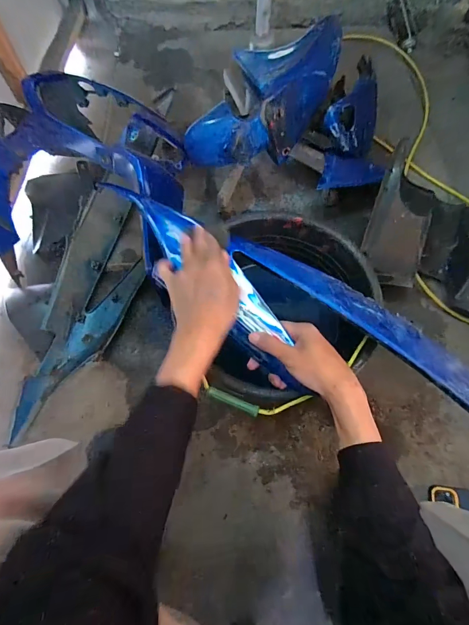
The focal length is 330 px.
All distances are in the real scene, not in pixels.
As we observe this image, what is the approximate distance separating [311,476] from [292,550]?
0.428 ft

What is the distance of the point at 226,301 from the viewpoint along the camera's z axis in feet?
1.346

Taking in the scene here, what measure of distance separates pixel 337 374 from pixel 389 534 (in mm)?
172

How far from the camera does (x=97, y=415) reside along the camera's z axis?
0.710 m

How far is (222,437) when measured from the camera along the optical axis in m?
0.679

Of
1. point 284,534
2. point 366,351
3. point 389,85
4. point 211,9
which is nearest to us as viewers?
point 366,351

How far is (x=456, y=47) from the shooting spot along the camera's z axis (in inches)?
48.32

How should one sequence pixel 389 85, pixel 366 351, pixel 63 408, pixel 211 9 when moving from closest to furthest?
pixel 366 351 < pixel 63 408 < pixel 389 85 < pixel 211 9

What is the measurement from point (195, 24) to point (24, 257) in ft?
3.784

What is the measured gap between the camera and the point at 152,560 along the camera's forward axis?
0.310 meters

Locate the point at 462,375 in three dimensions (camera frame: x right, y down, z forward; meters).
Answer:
(0.322, 0.089, 0.466)

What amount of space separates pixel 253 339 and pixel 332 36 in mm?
719

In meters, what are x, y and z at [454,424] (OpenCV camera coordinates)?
(0.459, 0.233, 0.688)

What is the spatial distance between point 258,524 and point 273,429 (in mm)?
175

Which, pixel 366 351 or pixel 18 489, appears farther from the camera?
pixel 366 351

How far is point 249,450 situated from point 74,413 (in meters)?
0.379

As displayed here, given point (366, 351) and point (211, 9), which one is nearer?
point (366, 351)

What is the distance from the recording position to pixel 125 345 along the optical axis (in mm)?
767

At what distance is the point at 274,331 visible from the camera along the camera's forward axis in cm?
45.0

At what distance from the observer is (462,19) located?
122.8 centimetres

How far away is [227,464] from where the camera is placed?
0.667 m

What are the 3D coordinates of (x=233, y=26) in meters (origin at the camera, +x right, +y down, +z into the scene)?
(-0.006, -1.136, 1.309)

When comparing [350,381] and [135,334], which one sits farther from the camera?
[135,334]
